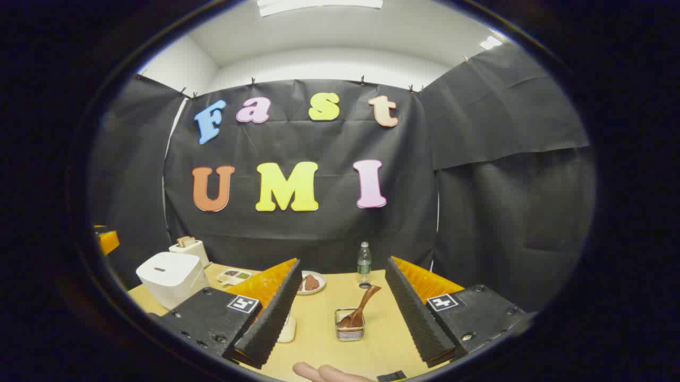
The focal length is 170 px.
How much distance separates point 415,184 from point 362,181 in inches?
13.18

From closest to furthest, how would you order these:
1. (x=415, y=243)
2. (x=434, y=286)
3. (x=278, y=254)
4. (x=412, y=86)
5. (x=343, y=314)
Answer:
(x=434, y=286), (x=343, y=314), (x=278, y=254), (x=415, y=243), (x=412, y=86)

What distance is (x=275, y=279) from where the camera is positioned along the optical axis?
4.17 inches

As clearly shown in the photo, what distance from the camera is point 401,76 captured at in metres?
1.070

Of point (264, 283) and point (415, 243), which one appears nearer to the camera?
point (264, 283)

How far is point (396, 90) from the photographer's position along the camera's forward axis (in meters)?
0.996

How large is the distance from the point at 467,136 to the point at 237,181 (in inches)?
51.65

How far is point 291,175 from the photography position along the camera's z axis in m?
0.908

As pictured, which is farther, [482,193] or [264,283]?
[482,193]

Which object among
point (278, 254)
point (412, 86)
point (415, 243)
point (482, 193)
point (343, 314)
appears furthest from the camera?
point (412, 86)

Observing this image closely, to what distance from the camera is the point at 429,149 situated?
96.8 centimetres

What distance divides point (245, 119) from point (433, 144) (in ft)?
3.992

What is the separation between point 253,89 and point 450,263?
182.2 cm

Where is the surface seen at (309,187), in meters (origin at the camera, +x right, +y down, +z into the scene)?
(-0.166, -0.046, 0.917)

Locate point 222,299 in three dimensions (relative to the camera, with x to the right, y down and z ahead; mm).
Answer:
(-65, 66, 59)

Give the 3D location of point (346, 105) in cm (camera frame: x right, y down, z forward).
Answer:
(4.2, -65.6, 95.6)

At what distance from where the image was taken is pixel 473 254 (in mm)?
642

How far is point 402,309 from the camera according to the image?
0.284 feet

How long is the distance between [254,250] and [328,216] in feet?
1.584

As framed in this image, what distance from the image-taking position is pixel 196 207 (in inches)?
29.79

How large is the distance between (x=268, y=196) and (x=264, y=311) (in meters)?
0.892

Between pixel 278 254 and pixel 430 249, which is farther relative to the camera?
pixel 430 249

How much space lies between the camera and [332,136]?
94.6 cm
